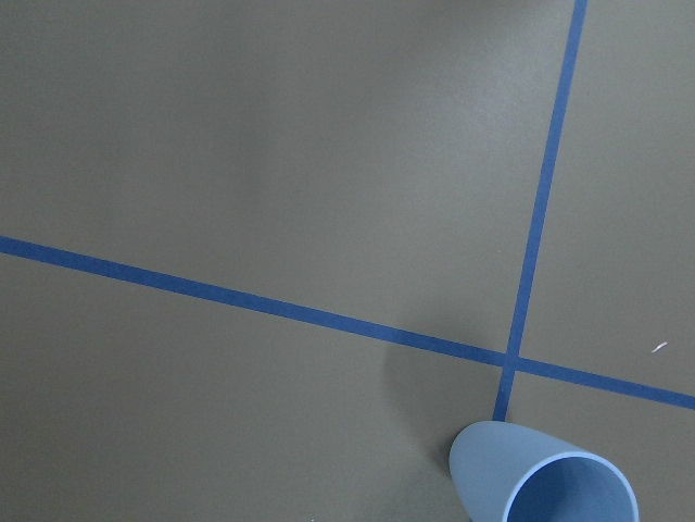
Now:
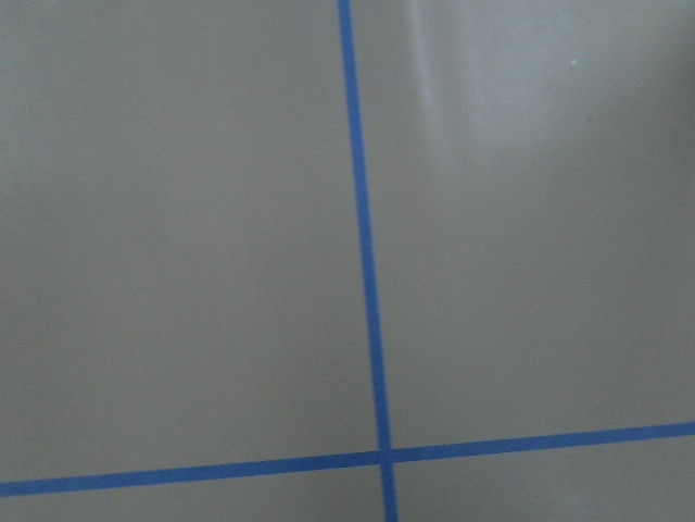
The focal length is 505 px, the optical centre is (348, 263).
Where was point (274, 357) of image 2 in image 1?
out of view
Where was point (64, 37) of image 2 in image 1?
out of view
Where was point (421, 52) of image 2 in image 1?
out of view
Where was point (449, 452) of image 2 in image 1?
out of view
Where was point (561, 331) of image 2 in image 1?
[190, 154]
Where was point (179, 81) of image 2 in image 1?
out of view
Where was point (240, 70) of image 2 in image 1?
out of view
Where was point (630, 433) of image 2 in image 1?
[231, 297]
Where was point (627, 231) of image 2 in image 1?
[313, 72]
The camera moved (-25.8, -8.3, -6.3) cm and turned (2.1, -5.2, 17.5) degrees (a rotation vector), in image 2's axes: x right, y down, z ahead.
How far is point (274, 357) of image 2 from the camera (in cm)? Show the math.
Match in image 1: out of view, so can't triangulate
Depth by eye ≈ 38.6 cm
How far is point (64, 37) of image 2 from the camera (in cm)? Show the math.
Match in image 1: out of view, so can't triangulate
Depth by eye ≈ 39.9 cm
